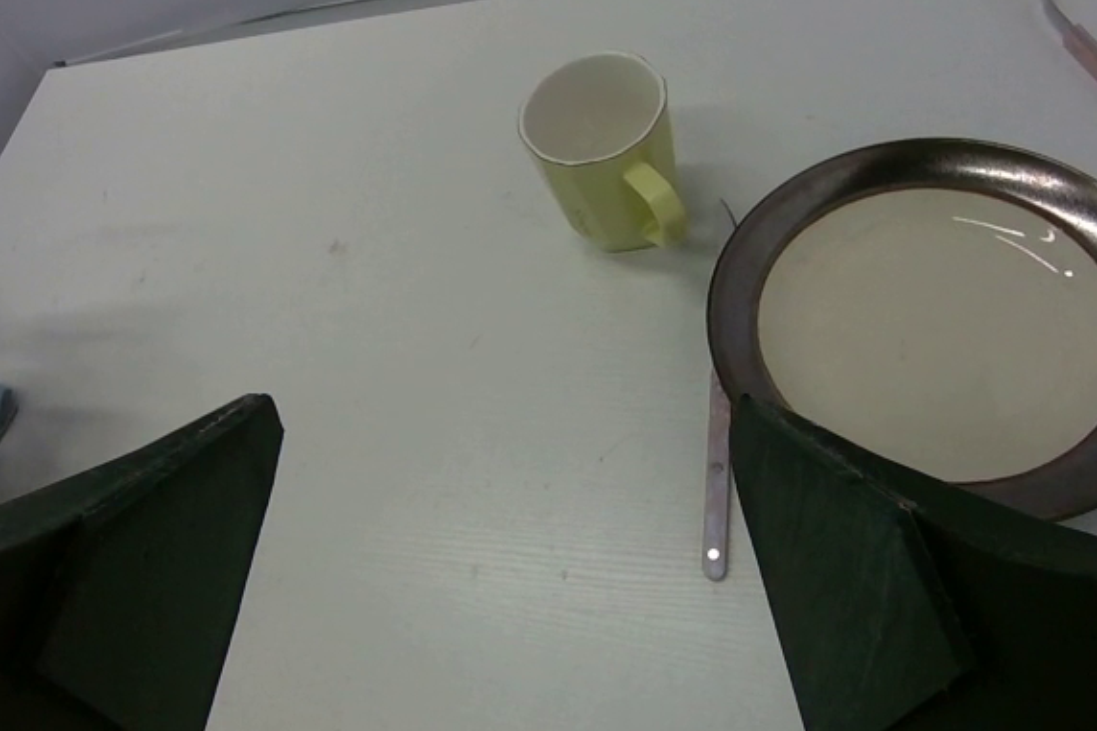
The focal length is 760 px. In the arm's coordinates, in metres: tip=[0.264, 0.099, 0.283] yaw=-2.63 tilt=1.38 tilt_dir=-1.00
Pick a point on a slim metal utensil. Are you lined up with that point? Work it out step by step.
Slim metal utensil: at (716, 499)
Where the gripper would land if it went straight down: (689, 604)
Gap right in the image ≈ 0.021 m
Gap up in the image ≈ 0.051 m
Image right, in the arm's axes = (cos(yaw), sin(yaw)) = (cos(-2.63), sin(-2.63)) = (-0.872, -0.490)
Image up, in the arm's axes = (-sin(yaw), cos(yaw)) = (0.490, -0.872)
Move = gap right · image right + gap up · image up = 0.021 · (-0.872, -0.490) + 0.051 · (0.490, -0.872) = (0.007, -0.055) m
New position = tip + move = (0.264, 0.099) + (0.007, -0.055) = (0.271, 0.044) m
Distance to move = √(0.007² + (-0.055)²) = 0.055 m
Lined up (within 0.02 m)? 0.055 ≥ 0.02, so no
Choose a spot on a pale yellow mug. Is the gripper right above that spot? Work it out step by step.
Pale yellow mug: at (599, 154)
Where the gripper would land if it went straight down: (689, 604)
Gap right in the image ≈ -0.010 m
Gap up in the image ≈ 0.223 m
Image right, in the arm's axes = (cos(yaw), sin(yaw)) = (cos(-2.63), sin(-2.63)) = (-0.872, -0.490)
Image up, in the arm's axes = (-sin(yaw), cos(yaw)) = (0.490, -0.872)
Move = gap right · image right + gap up · image up = -0.010 · (-0.872, -0.490) + 0.223 · (0.490, -0.872) = (0.118, -0.190) m
New position = tip + move = (0.264, 0.099) + (0.118, -0.190) = (0.382, -0.091) m
Distance to move = √(0.118² + (-0.190)²) = 0.224 m
Lined up (within 0.02 m)? 0.224 ≥ 0.02, so no
